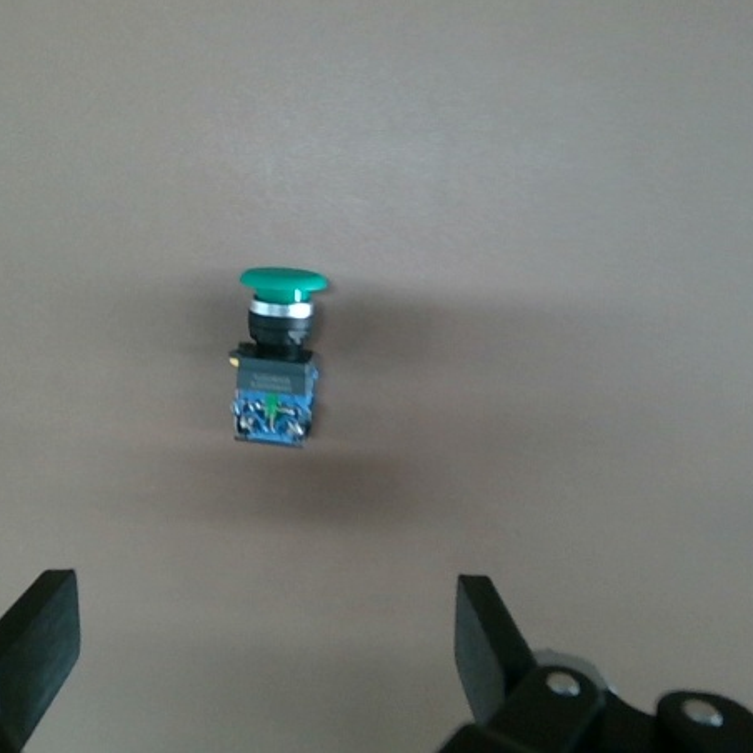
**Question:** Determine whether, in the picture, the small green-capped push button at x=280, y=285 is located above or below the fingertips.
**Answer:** above

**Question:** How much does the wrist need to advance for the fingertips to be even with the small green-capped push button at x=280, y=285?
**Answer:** 4.8 in

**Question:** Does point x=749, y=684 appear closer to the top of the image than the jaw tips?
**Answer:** no

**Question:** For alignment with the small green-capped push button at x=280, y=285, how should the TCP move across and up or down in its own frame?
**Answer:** left 0.1 in and up 3.0 in

